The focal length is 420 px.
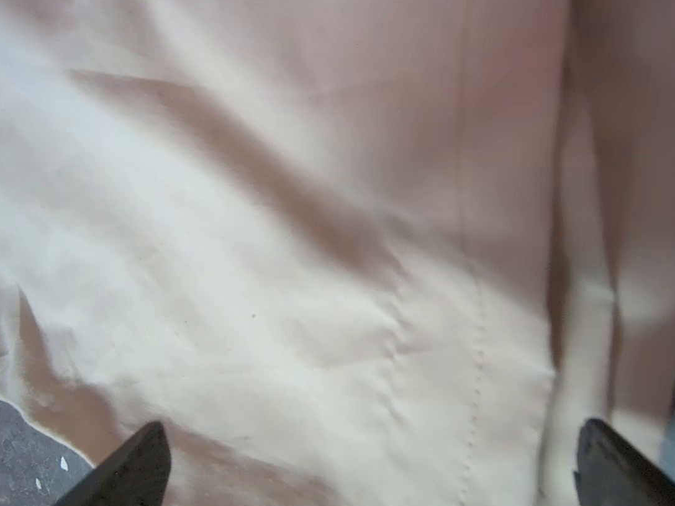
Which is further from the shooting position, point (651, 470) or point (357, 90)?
point (357, 90)

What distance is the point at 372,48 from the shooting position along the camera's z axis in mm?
104

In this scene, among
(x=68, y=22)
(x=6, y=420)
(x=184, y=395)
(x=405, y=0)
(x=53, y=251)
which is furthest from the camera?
(x=6, y=420)

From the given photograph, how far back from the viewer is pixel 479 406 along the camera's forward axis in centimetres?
12.0

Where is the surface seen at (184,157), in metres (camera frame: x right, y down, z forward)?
(-0.048, -0.029, 0.134)

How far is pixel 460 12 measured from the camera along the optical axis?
9.4 cm

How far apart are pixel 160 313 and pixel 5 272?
5.16 inches

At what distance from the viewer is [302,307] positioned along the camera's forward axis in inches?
5.29

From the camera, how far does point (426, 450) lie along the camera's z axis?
0.425 ft

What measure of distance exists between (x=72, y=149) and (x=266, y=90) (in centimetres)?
10.3

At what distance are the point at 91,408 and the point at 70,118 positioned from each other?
138 millimetres

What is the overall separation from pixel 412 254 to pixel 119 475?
0.08 metres

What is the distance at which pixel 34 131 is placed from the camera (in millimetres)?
185

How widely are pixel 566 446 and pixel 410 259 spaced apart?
0.06 meters

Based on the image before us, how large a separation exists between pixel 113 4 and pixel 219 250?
83 mm

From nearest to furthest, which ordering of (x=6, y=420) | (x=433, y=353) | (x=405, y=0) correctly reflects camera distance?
(x=405, y=0), (x=433, y=353), (x=6, y=420)

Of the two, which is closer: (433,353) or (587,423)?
(587,423)

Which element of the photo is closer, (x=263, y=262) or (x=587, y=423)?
(x=587, y=423)

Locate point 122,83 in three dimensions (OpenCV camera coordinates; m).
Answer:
(-0.072, -0.054, 0.142)

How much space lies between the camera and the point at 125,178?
6.32 inches

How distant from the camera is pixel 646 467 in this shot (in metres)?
0.08

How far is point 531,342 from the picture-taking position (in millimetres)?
110

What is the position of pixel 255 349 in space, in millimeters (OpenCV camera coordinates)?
(-28, 31, 152)
